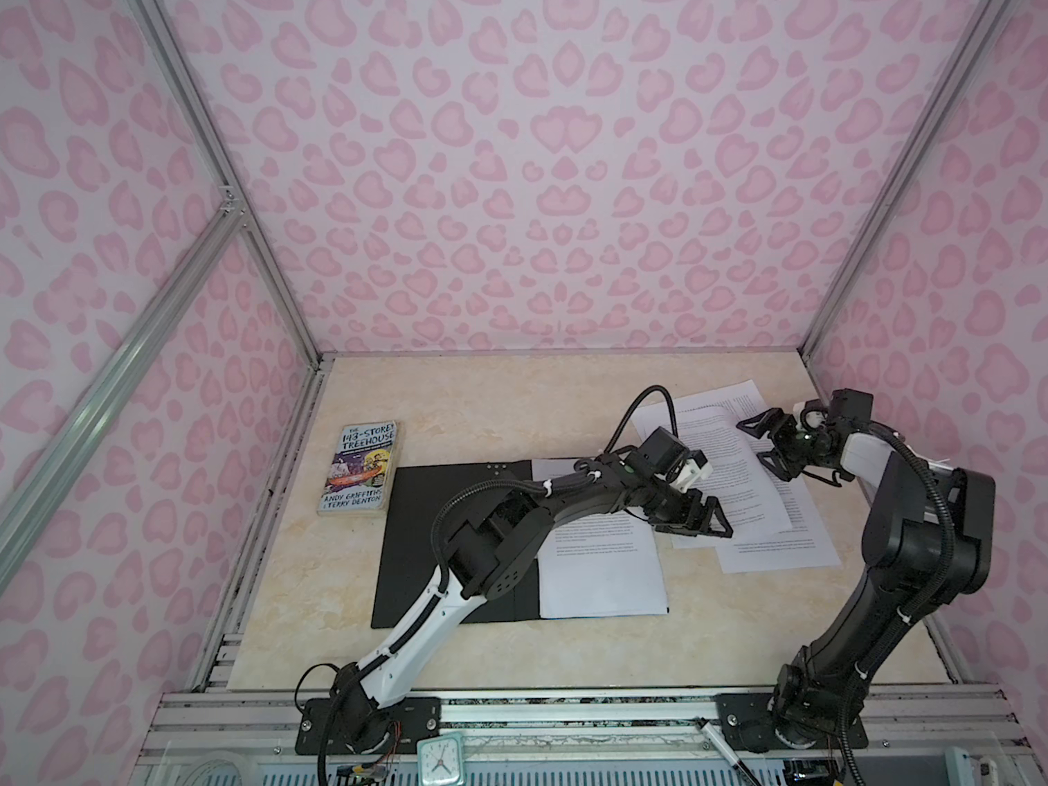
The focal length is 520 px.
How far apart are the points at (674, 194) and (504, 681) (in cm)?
89.4
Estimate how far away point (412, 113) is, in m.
0.868
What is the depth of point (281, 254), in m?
1.058
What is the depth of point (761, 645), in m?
0.825
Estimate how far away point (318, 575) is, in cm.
90.2
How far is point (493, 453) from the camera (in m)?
1.056
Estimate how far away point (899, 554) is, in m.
0.520
